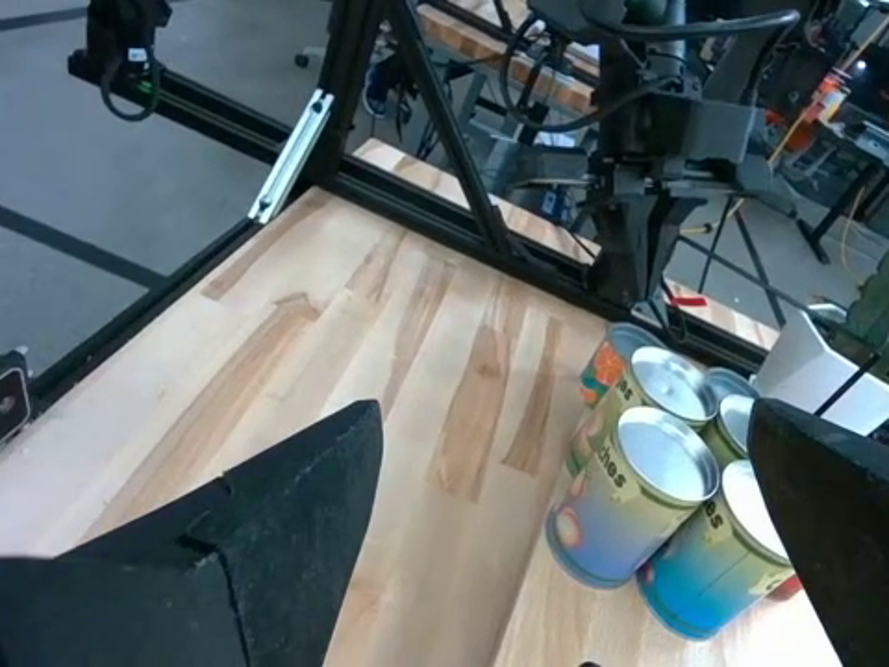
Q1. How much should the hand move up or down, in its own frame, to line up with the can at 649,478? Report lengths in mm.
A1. 135 mm down

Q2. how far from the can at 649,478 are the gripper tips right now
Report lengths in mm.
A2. 237 mm

